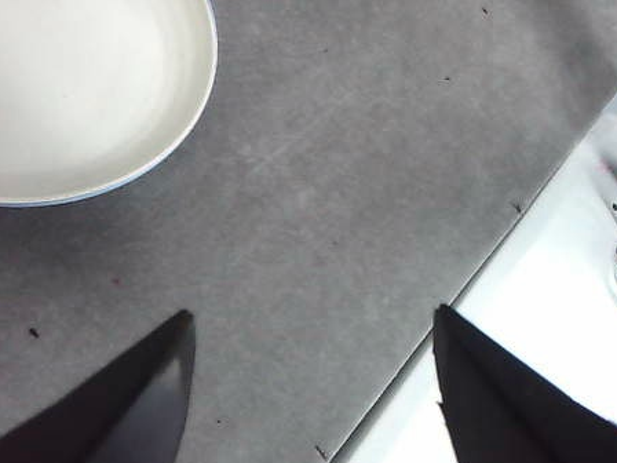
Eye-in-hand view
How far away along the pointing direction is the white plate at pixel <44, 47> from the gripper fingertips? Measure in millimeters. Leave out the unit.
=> 228
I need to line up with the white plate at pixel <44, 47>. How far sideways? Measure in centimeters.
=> 14.4 to the left
